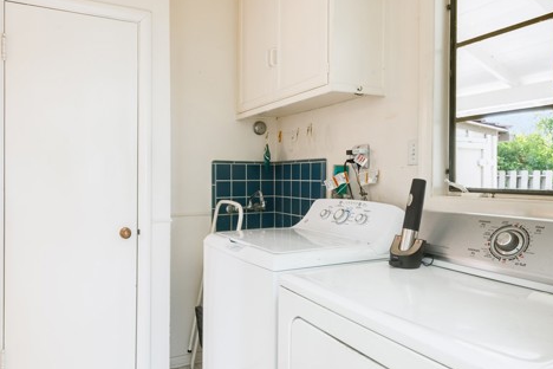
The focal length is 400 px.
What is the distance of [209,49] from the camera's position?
8.89 feet

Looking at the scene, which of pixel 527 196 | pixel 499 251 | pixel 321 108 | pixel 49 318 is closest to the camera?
pixel 499 251

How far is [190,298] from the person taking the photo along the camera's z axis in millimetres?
2640

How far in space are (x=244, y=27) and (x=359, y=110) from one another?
3.53ft

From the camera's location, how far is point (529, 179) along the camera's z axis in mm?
1518

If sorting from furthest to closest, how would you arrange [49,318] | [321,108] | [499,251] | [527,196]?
[321,108] > [49,318] > [527,196] > [499,251]

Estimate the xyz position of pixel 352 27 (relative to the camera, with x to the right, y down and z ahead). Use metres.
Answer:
(0.35, -0.73, 1.87)

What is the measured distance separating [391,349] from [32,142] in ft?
6.38

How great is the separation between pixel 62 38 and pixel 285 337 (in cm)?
186

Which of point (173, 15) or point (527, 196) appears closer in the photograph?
point (527, 196)

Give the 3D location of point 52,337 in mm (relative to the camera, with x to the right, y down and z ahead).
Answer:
(-1167, 797, 2016)

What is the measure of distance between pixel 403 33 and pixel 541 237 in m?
1.13

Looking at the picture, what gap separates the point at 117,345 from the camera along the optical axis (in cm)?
216

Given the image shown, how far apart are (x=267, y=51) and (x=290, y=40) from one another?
26 cm

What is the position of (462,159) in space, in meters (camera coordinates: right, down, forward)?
(0.81, -0.11, 1.76)

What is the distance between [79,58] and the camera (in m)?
2.07

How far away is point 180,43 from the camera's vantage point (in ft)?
8.58

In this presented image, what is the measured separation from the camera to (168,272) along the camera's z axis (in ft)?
7.53

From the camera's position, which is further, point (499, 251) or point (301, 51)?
point (301, 51)

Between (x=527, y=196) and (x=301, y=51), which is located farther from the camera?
(x=301, y=51)

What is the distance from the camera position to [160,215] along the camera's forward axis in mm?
2262

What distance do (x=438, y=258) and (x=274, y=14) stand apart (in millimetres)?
1607

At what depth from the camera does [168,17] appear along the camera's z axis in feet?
7.48
